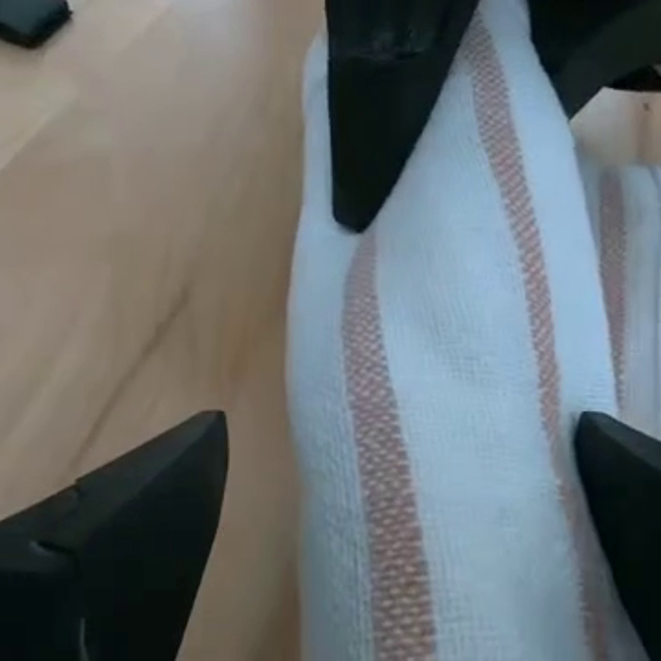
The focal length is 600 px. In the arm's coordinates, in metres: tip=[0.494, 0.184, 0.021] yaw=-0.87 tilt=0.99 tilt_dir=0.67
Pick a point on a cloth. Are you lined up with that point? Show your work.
Cloth: pixel (515, 311)
Going straight down, the gripper lands at: (407, 435)
Offset right in the image ≈ 0.018 m
Offset up in the image ≈ 0.016 m
Image right, in the arm's axes = (cos(yaw), sin(yaw)) = (cos(-0.87), sin(-0.87)) = (0.645, -0.764)
Image up, in the arm's axes = (-sin(yaw), cos(yaw)) = (0.764, 0.645)
Move = offset right × image right + offset up × image up = 0.018 × (0.645, -0.764) + 0.016 × (0.764, 0.645) = (0.024, -0.003) m
Goal = tip + move = (0.494, 0.184) + (0.024, -0.003) = (0.518, 0.181) m
Distance to move = √(0.024² + (-0.003)²) = 0.024 m
Lined up (within 0.02 m)? 0.024 ≥ 0.02, so no
